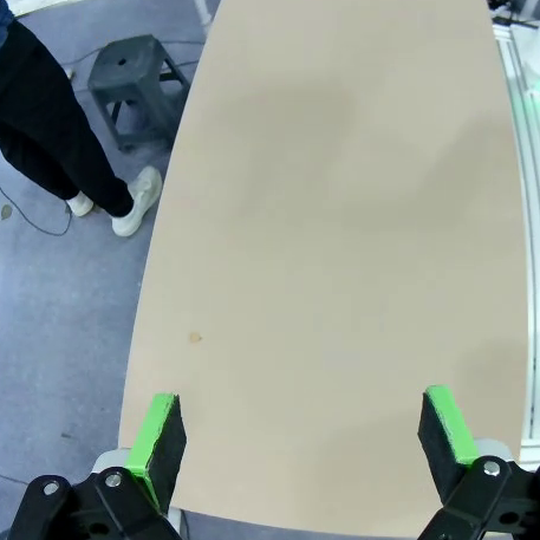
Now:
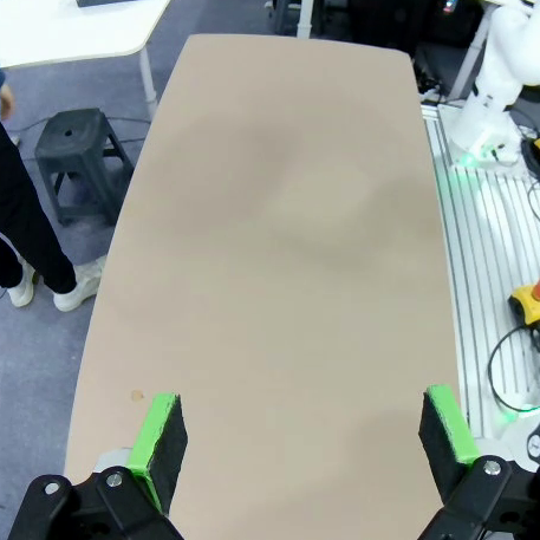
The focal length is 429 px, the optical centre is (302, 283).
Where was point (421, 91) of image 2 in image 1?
[492, 8]
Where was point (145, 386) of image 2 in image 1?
[203, 329]
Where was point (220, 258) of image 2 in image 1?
[280, 191]
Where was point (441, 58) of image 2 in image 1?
out of view
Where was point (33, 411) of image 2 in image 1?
[99, 340]
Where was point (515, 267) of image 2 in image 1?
out of view
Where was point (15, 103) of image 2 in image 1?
[67, 36]
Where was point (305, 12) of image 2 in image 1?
out of view
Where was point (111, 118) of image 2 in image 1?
[167, 43]
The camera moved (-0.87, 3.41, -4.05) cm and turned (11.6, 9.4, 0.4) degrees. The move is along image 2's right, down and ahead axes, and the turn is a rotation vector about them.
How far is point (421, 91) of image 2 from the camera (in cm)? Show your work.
In image 1: (492, 8)
Lens distortion: too large to triangulate
Depth ≈ 217.8 cm
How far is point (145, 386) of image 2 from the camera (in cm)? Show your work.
In image 1: (203, 329)
Lens distortion: too large to triangulate
Depth ≈ 60.3 cm
